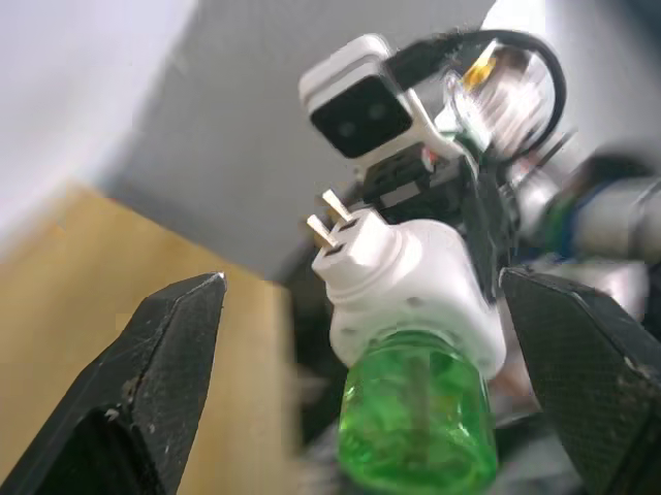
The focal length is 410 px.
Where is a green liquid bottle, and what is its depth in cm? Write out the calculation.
Location: (416, 435)
Edges: (342, 413), (489, 413)
Size in the image = 489 − 342 = 147 px
Real size ≈ 4.0 cm
Distance = focal length × real size ÷ size in the image = 410 × 4.0 ÷ 147 = 11.2 cm
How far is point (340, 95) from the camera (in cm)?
18.2
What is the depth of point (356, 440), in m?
0.108
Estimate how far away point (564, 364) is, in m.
0.077
